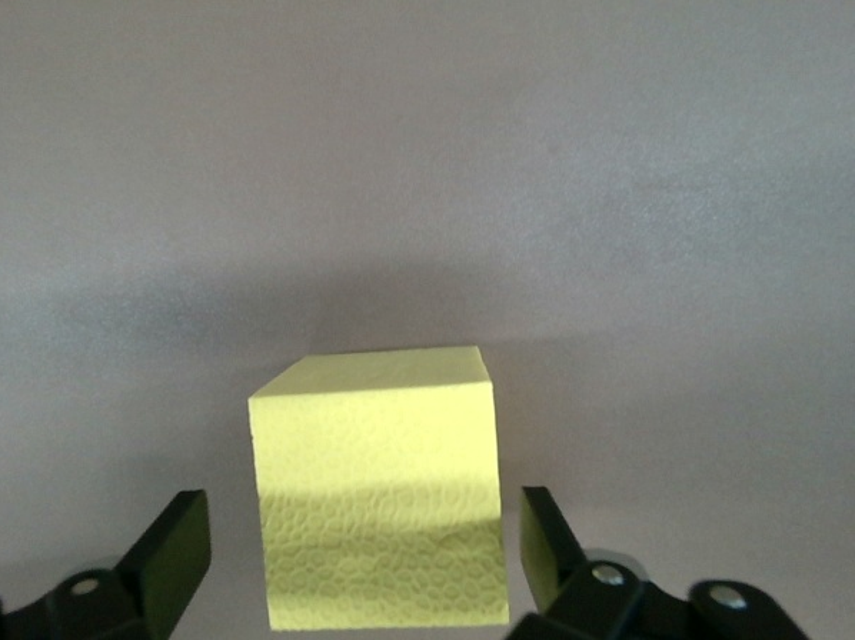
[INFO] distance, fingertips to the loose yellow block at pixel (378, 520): 3 centimeters
